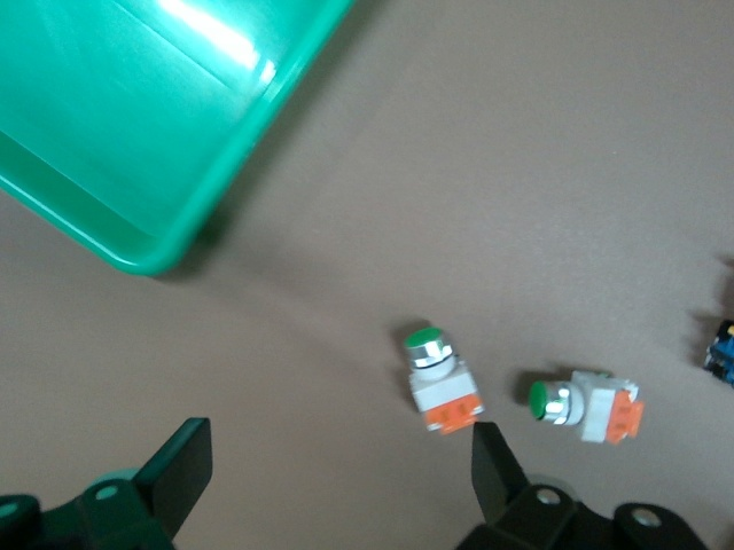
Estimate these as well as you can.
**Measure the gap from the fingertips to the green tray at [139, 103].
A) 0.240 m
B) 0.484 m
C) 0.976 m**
A

